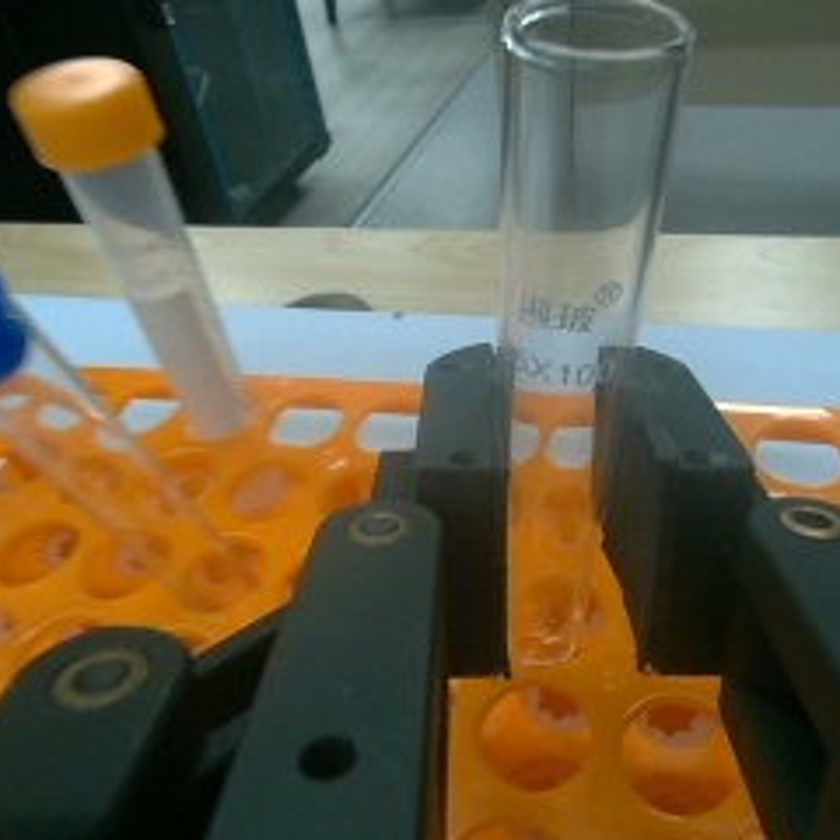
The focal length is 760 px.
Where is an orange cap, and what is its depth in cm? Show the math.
Position in the image: (82, 103)
Edges: (29, 135), (150, 90)
Size in the image = sqrt((150 - 29)^2 + (135 - 90)^2) = 129 px
Actual size: about 2.1 cm
Depth = focal length * actual size / size in the image = 760 * 2.1 / 129 = 12.4 cm
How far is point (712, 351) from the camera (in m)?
0.26
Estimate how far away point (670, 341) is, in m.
0.27
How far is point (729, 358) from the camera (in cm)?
25.9
